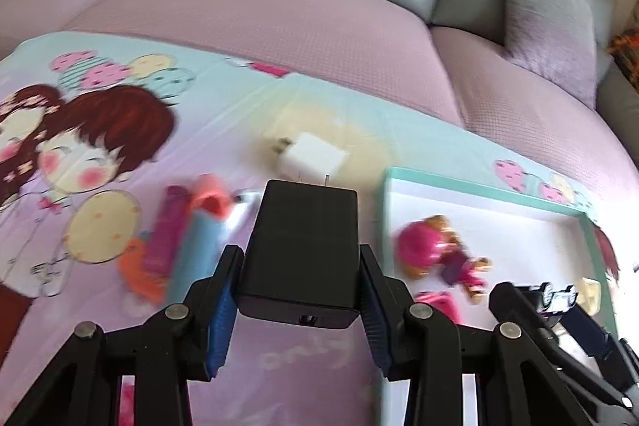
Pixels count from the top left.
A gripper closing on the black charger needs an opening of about 4 centimetres.
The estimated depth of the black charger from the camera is 11 centimetres.
